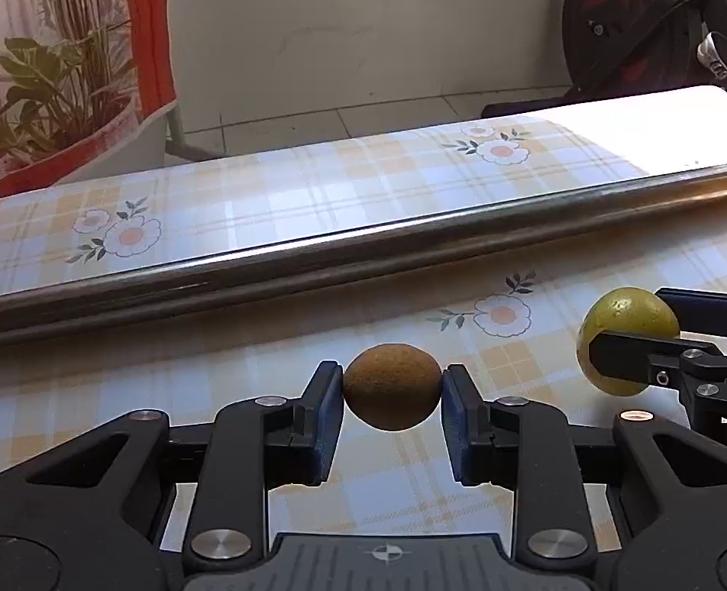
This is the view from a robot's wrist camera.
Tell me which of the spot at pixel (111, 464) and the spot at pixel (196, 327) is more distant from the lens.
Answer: spot at pixel (196, 327)
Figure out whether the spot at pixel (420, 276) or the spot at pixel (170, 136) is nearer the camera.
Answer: spot at pixel (420, 276)
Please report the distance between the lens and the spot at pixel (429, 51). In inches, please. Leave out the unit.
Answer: 54.8
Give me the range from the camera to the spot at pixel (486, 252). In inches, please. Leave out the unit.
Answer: 12.4
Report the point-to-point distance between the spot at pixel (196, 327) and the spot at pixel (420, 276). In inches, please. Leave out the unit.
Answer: 4.9
